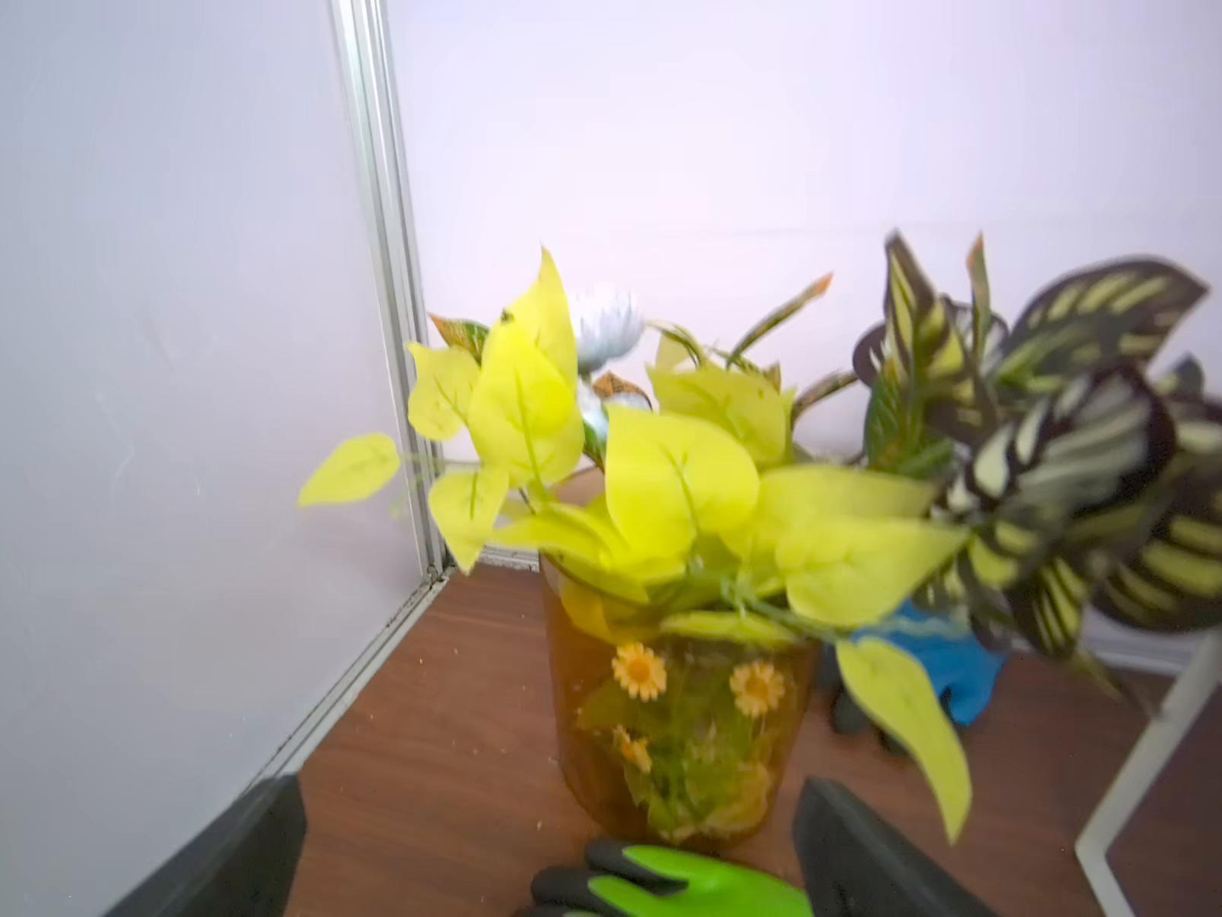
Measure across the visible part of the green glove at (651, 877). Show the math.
Actual size ≈ 12.6 cm
Edges: (535, 877), (775, 877)
Size in the image = 775 − 535 = 240 px
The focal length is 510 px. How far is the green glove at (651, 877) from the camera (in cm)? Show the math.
Depth = focal length × actual size / size in the image = 510 × 12.6 / 240 = 26.8 cm
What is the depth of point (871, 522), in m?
0.148
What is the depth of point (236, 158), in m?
0.328
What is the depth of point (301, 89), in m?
0.371
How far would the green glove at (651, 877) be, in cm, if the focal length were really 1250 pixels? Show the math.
Depth = focal length × actual size / size in the image = 1250 × 12.6 / 240 = 65.6 cm
